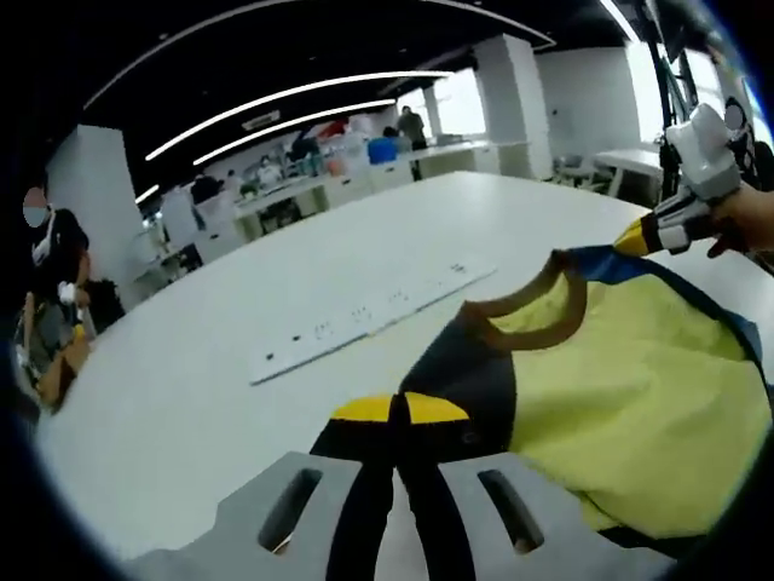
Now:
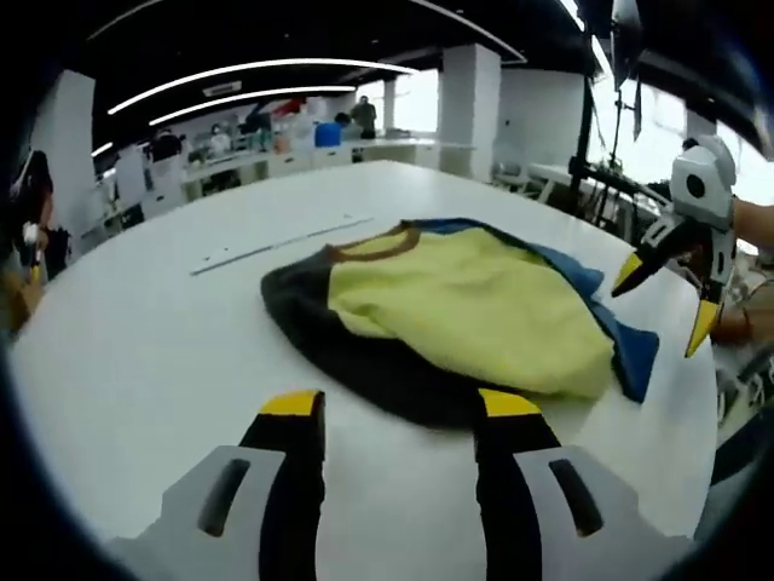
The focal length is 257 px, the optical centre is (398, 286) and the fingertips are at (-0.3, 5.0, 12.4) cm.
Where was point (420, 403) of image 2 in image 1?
out of view
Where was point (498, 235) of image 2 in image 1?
[681, 290]
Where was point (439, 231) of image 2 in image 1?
[601, 280]
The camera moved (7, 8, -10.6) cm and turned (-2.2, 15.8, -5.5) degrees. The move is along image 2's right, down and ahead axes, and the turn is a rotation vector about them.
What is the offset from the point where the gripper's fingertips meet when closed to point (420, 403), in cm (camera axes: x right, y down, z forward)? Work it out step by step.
Same point in image 1: out of view, so can't triangulate
Depth by eye ≈ 14.3 cm
Right of the camera ≈ 1.3 cm
Down from the camera ≈ 7.0 cm
From the fingertips = (right, down, depth) − fingertips = (1.3, 7.0, 14.3) − (-0.3, 5.0, 12.4) = (1.6, 2.0, 1.9) cm
Would closing now pinch that exact spot? no
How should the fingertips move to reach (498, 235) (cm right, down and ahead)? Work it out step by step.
Same point in image 1: (681, 290)
Lens distortion: too large to triangulate
Depth by eye ≈ 28.3 cm
Right of the camera ≈ 11.9 cm
Down from the camera ≈ -6.0 cm
From the fingertips = (right, down, depth) − fingertips = (11.9, -6.0, 28.3) − (-0.3, 5.0, 12.4) = (12.2, -11.0, 15.9) cm
Would closing now pinch that exact spot? no
